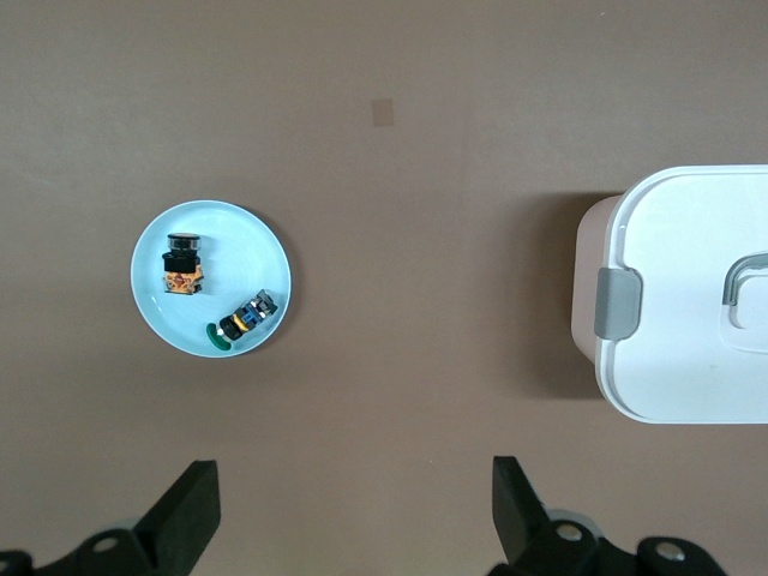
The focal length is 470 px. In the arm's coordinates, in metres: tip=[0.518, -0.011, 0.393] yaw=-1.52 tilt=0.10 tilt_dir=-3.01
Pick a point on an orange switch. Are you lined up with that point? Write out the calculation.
Orange switch: at (183, 267)
Spot straight below the gripper: (376, 282)
Gap right in the image ≈ -0.216 m
Gap up in the image ≈ 0.027 m
Image right, in the arm's axes = (cos(yaw), sin(yaw)) = (cos(-1.52), sin(-1.52)) = (0.051, -0.999)
Image up, in the arm's axes = (-sin(yaw), cos(yaw)) = (0.999, 0.051)
Move = gap right · image right + gap up · image up = -0.216 · (0.051, -0.999) + 0.027 · (0.999, 0.051) = (0.016, 0.217) m
Goal = tip + move = (0.518, -0.011) + (0.016, 0.217) = (0.534, 0.206) m
Distance to move = √(0.016² + 0.217²) = 0.218 m
Lined up (within 0.02 m)? 0.218 ≥ 0.02, so no
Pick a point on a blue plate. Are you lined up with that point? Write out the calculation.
Blue plate: at (226, 279)
Spot straight below the gripper: (376, 282)
Gap right in the image ≈ -0.177 m
Gap up in the image ≈ 0.008 m
Image right, in the arm's axes = (cos(yaw), sin(yaw)) = (cos(-1.52), sin(-1.52)) = (0.051, -0.999)
Image up, in the arm's axes = (-sin(yaw), cos(yaw)) = (0.999, 0.051)
Move = gap right · image right + gap up · image up = -0.177 · (0.051, -0.999) + 0.008 · (0.999, 0.051) = (-0.001, 0.177) m
Goal = tip + move = (0.518, -0.011) + (-0.001, 0.177) = (0.517, 0.166) m
Distance to move = √((-0.001)² + 0.177²) = 0.177 m
Lined up (within 0.02 m)? 0.177 ≥ 0.02, so no
